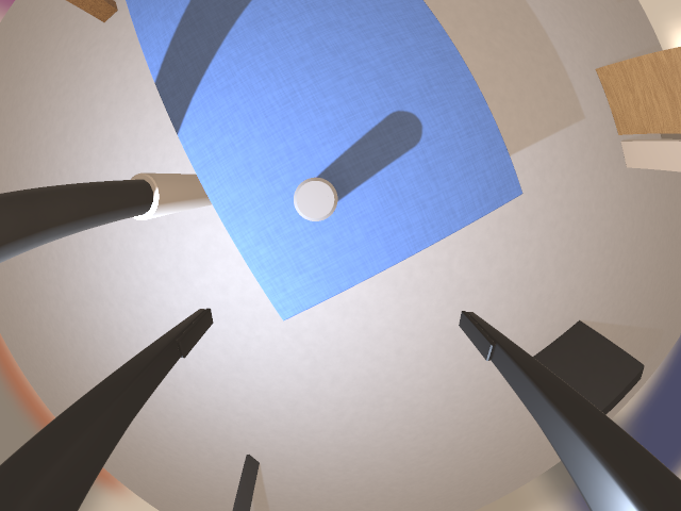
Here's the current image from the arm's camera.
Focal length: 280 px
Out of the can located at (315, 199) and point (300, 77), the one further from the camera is point (300, 77).
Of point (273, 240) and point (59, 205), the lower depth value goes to point (59, 205).
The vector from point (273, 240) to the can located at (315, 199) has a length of 17 cm.
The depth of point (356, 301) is 143 cm.
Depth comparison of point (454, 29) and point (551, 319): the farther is point (551, 319).
